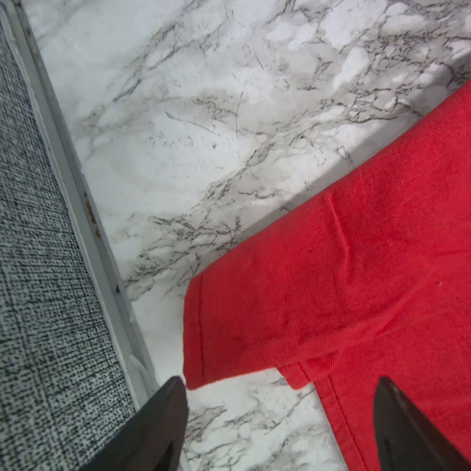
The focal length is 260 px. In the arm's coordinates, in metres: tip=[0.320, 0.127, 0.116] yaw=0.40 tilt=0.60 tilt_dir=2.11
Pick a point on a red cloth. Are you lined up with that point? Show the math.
Red cloth: at (460, 244)
Going straight down, the gripper lands at: (284, 343)
Error right in the picture ≈ 0.119 m
Error up in the picture ≈ 0.057 m
Picture right, in the arm's axes = (cos(yaw), sin(yaw)) = (cos(0.40), sin(0.40)) = (0.921, 0.389)
Picture up, in the arm's axes = (-sin(yaw), cos(yaw)) = (-0.389, 0.921)
Move = error right · picture right + error up · picture up = 0.119 · (0.921, 0.389) + 0.057 · (-0.389, 0.921) = (0.087, 0.099) m
Target = tip + move = (0.320, 0.127) + (0.087, 0.099) = (0.407, 0.226) m
Length of the move = √(0.087² + 0.099²) = 0.132 m
Lined up (within 0.02 m)? 0.132 ≥ 0.02, so no
